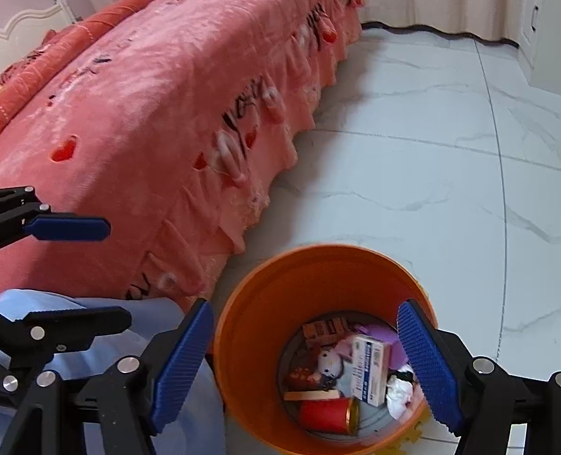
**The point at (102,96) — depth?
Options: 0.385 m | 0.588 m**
0.385 m

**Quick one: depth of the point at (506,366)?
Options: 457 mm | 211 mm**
457 mm

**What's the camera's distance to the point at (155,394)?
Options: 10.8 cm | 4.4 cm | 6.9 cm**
6.9 cm

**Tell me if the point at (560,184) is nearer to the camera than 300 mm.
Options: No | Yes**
No

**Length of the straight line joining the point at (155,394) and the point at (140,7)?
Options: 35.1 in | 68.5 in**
68.5 in

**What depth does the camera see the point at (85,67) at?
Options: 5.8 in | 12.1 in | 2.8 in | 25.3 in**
25.3 in

